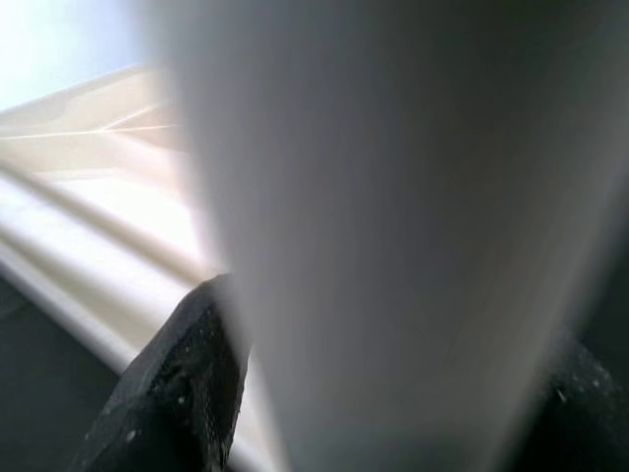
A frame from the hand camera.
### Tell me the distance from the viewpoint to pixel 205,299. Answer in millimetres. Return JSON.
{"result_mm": 74}

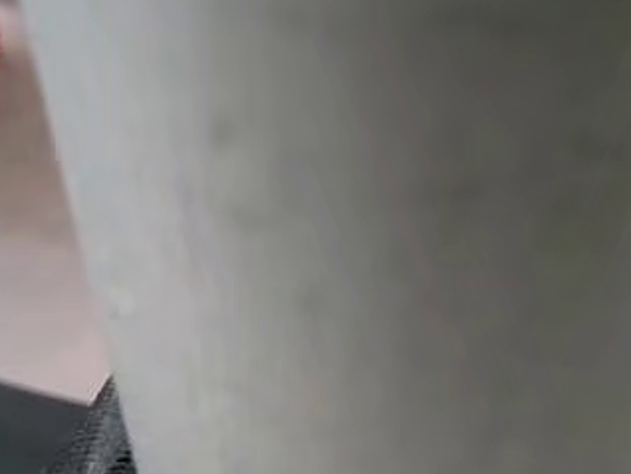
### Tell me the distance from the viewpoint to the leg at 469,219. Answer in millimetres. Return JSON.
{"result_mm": 46}

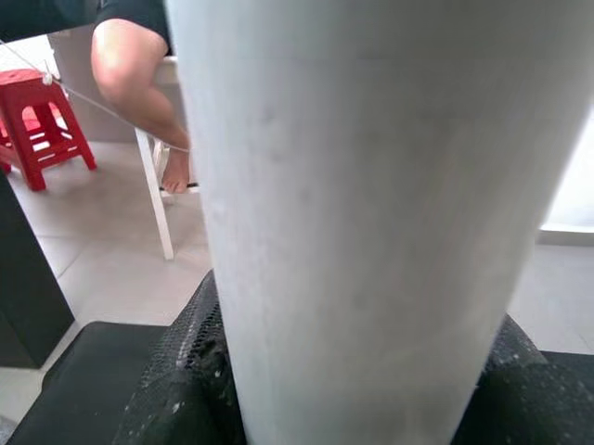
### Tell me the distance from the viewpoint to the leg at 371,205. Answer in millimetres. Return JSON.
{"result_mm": 45}

